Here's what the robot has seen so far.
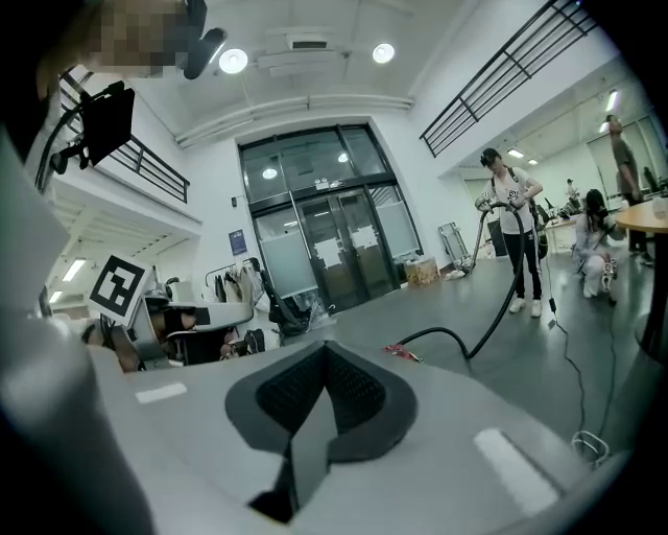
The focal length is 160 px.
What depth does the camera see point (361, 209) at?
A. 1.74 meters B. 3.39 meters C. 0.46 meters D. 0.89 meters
B
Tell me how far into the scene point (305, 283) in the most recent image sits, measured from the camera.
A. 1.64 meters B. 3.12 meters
B
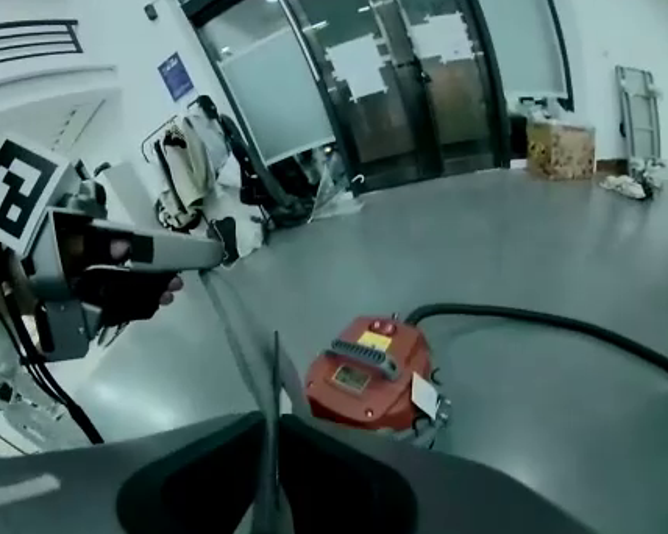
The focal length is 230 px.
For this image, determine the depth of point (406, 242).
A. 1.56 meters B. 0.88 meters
A
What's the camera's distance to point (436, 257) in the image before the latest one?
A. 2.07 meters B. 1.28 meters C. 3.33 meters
C
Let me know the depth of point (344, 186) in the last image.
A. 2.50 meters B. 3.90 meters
A
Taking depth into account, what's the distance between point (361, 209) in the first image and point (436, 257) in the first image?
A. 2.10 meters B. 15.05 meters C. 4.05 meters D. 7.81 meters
A
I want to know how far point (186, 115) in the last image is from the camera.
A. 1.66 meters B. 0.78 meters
A
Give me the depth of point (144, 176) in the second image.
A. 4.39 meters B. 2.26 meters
B
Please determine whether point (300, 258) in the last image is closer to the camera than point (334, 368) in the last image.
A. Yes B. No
B
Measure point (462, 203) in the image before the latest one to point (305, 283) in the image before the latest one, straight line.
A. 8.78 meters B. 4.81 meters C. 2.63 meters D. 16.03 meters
B
